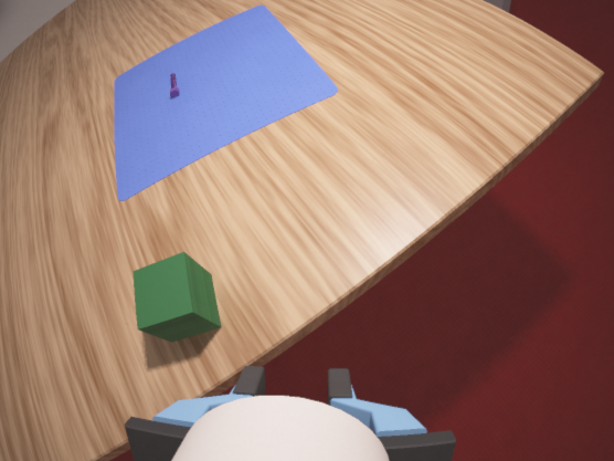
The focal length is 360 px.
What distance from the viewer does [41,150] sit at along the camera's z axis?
474 mm

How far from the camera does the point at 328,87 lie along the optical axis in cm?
38.0

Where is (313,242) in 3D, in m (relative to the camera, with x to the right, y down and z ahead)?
(0.005, 0.010, 0.298)

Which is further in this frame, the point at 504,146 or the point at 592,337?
the point at 592,337

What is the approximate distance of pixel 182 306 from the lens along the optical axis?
0.789 ft

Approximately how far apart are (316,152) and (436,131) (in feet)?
0.395

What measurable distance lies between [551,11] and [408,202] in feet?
8.782

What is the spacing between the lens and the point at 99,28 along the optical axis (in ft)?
2.195

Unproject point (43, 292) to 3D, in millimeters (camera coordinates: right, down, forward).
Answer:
(-309, 74, 338)

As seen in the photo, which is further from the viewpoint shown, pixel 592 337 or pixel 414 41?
pixel 592 337

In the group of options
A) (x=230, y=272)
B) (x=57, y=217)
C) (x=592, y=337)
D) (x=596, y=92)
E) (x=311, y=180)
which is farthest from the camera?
(x=596, y=92)

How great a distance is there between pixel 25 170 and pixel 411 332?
3.744 ft

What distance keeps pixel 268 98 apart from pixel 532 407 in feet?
3.921

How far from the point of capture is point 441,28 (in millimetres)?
401

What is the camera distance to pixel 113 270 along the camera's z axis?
1.080 feet

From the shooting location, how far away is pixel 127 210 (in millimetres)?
361

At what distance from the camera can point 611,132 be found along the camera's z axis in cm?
128.4
